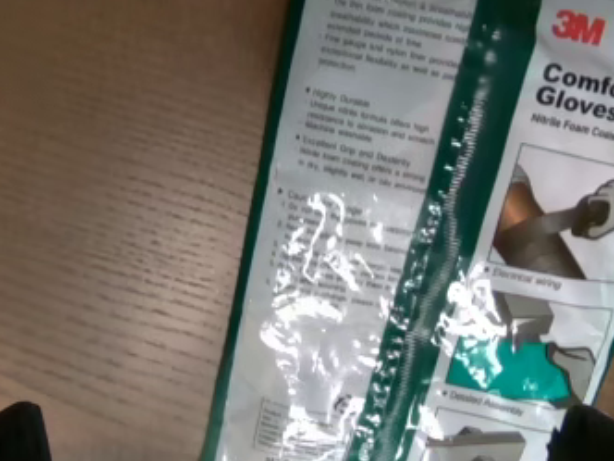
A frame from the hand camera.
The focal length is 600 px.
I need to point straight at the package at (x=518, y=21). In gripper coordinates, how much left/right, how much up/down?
6.7 cm right, then 4.8 cm up
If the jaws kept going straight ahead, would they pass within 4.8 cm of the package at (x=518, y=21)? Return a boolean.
False
